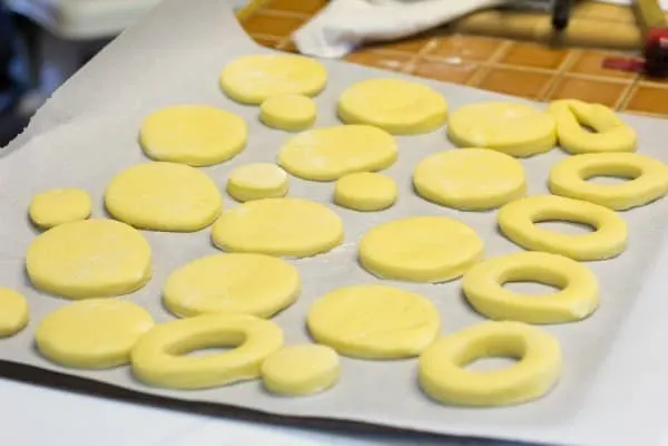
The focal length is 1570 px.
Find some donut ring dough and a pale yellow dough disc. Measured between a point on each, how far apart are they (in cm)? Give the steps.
Donut ring dough: at (204, 335), depth ~ 85.9 cm
Pale yellow dough disc: at (232, 285), depth ~ 90.8 cm
Offset in the image plane ~ 2.8 cm
Depth offset = 90.8 - 85.9 = 4.9 cm
Distance = sqrt(offset in the image plane**2 + depth offset**2) = sqrt(2.8**2 + 4.9**2) = 5.6 cm
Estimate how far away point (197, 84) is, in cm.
115.1
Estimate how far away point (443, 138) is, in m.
1.077
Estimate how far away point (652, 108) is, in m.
1.107
